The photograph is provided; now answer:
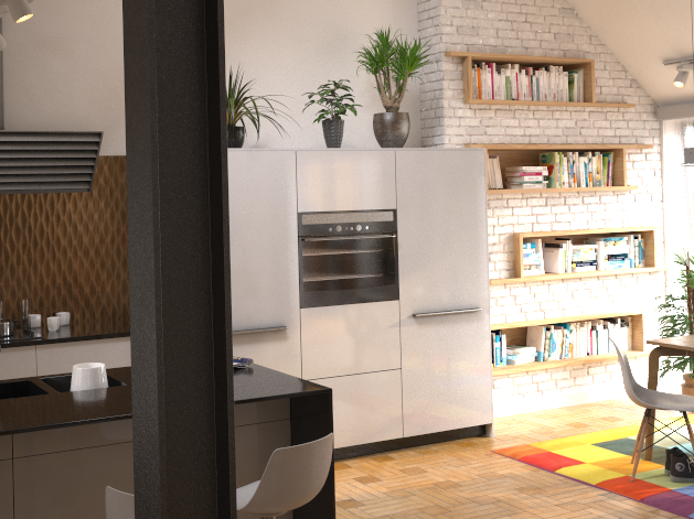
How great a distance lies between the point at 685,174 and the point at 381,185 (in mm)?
3136

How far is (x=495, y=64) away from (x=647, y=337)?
2617mm

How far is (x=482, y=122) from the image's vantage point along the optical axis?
7.43 m

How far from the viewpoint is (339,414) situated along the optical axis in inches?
248

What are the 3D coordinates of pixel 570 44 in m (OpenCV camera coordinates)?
(1.79, -1.72, 7.86)

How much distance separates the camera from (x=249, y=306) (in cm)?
594

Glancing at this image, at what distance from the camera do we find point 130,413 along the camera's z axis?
361cm

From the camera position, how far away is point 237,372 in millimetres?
4409

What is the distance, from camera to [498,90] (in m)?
7.54

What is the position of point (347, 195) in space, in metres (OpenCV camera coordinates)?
(0.00, -0.41, 6.26)

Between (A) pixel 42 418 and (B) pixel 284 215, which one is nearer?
(A) pixel 42 418

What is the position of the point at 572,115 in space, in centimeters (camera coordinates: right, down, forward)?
(179, -116, 790)

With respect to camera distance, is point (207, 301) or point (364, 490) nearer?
point (207, 301)

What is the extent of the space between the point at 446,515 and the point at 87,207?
9.42 feet

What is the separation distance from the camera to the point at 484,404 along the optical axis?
6905 millimetres

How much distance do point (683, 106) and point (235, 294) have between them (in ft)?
14.1

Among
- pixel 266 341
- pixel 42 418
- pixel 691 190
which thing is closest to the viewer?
pixel 42 418

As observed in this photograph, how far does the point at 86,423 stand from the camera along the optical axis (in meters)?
3.51

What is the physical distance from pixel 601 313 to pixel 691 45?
2.20 metres

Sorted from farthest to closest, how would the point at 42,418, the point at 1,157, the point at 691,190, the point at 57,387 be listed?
the point at 691,190 → the point at 1,157 → the point at 57,387 → the point at 42,418

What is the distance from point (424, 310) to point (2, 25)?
328cm

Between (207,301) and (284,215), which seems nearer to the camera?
(207,301)

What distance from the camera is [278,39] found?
22.4ft
